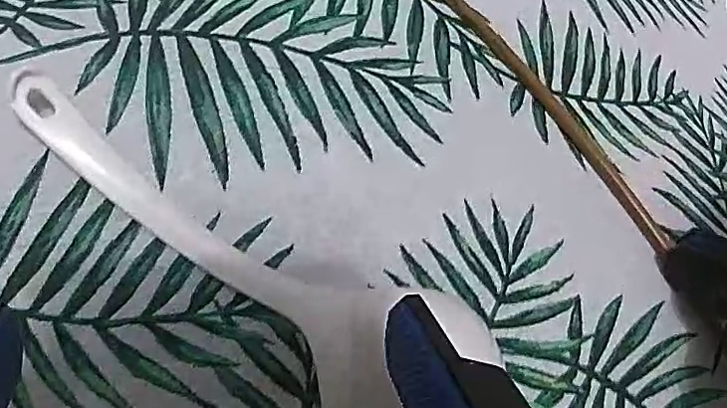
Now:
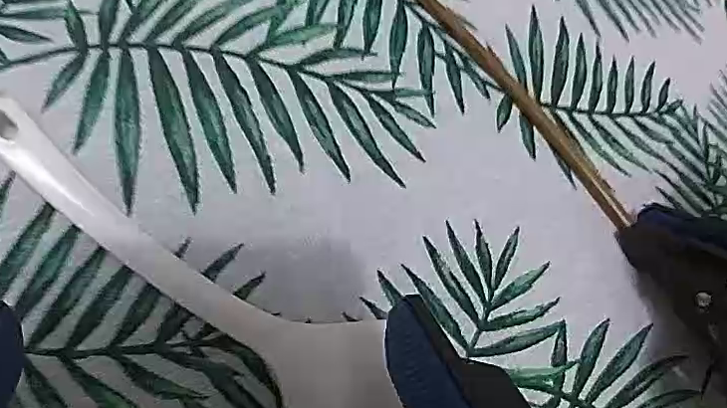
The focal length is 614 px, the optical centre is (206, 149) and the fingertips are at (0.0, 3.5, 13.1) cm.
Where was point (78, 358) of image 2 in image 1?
[112, 327]
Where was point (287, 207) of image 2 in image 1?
[313, 184]
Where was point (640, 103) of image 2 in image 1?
[647, 93]
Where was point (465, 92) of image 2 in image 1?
[479, 79]
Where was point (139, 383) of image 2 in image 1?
[172, 351]
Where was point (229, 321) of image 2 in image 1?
[260, 290]
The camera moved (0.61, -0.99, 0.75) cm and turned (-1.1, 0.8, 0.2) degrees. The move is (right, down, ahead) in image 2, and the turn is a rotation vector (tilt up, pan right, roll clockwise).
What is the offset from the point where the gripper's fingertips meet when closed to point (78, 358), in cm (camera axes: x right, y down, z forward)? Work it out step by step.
Same point in image 1: (112, 327)
Lens distortion: too large to triangulate
Depth by eye ≈ 15.0 cm
Right of the camera ≈ -3.3 cm
Down from the camera ≈ 5.4 cm
From the fingertips = (right, down, depth) − fingertips = (-3.3, 5.4, 15.0) − (0.0, 3.5, 13.1) = (-3.3, 1.9, 1.9) cm
Between the fingers? no
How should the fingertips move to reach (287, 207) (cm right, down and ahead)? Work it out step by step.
Same point in image 1: (313, 184)
Lens distortion: small
With the camera's turn undone = (313, 184) rotated by (1.1, -0.8, -0.2) degrees = (304, 172)
Shift in y = 172 − 207 = -35 px
Pixels from centre = 172 − 149 = 23 px
Depth = (focal length × move down − pixels from centre × move ahead) ÷ shift = (614 × (-0.99) − 23 × 0.75) ÷ (-35) = (-607.86 − 17.25) ÷ (-35) = -625.11 ÷ (-35) = 17.9 cm
Right of the camera = (x − centre x) × depth ÷ focal length = (287 − 206) × 17.9 ÷ 614 = 2.4 cm
Down from the camera = (y − centre y) × depth ÷ focal length = (207 − 149) × 17.9 ÷ 614 = 1.7 cm
From the fingertips = (right, down, depth) − fingertips = (2.4, 1.7, 17.9) − (0.0, 3.5, 13.1) = (2.4, -1.8, 4.8) cm
Between the fingers? no
